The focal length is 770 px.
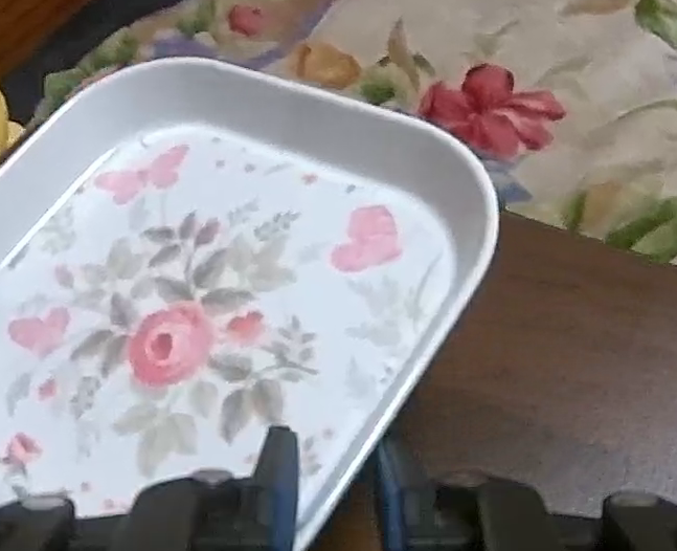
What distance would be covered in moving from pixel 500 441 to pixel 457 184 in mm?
93

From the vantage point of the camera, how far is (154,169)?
221 mm

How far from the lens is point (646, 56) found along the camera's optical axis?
2.413 feet

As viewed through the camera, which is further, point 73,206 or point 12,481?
point 73,206

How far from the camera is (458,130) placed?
2.356 ft

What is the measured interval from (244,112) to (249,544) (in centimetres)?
14.9

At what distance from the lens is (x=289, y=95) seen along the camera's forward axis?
0.682ft

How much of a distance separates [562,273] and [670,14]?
648 mm

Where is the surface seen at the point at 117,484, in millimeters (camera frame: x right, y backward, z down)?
(-50, -168, 47)

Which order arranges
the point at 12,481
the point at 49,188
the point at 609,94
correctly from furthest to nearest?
the point at 609,94, the point at 49,188, the point at 12,481

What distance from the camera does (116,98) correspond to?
22.5cm

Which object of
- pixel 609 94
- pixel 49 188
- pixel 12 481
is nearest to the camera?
pixel 12 481

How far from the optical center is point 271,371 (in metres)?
0.176

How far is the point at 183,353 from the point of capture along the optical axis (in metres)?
0.183

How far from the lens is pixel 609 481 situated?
8.72 inches

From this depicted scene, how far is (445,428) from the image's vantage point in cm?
24.3

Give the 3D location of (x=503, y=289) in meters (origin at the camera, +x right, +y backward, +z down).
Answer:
(0.059, -0.272, 0.005)

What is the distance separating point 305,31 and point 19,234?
665mm

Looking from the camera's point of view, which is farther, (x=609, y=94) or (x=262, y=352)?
(x=609, y=94)

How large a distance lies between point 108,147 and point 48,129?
0.066 feet

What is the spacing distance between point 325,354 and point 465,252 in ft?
0.133

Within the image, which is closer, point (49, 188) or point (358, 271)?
point (358, 271)

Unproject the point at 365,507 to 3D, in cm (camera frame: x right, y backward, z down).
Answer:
(0.8, -23.2, 7.1)
